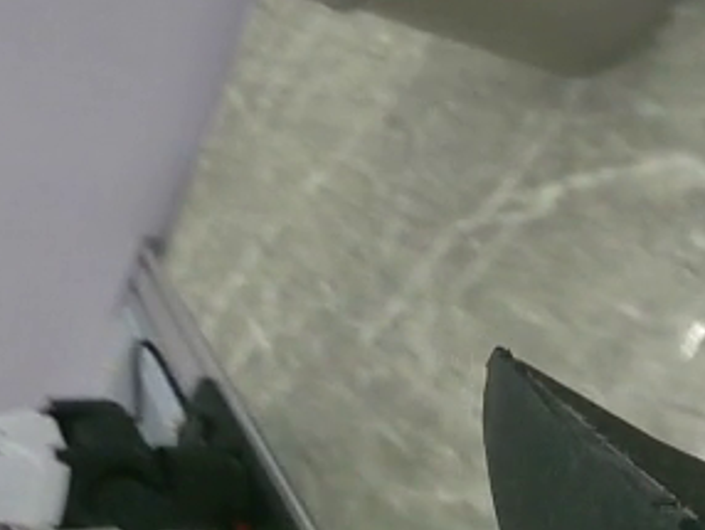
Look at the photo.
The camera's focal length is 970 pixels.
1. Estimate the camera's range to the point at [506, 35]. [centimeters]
44.0 centimeters.
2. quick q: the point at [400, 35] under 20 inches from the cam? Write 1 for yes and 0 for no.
0
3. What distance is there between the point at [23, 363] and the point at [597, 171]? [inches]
25.2 inches.
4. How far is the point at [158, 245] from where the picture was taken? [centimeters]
89.8 centimeters.
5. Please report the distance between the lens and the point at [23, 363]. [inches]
36.3 inches.
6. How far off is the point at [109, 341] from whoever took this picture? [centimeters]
95.0 centimeters.
